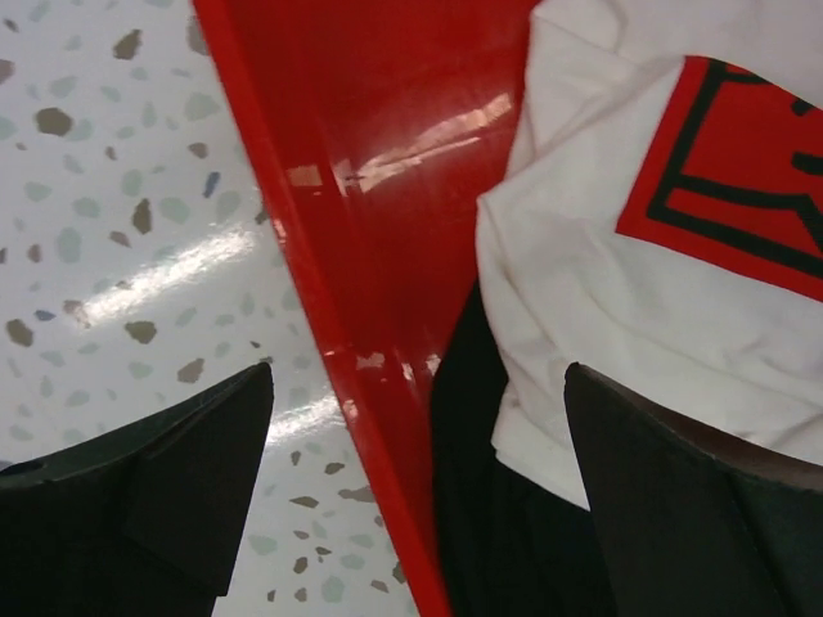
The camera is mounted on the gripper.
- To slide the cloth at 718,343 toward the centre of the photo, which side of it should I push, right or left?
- Right.
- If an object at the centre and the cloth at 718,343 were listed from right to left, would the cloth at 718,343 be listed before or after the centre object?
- Before.
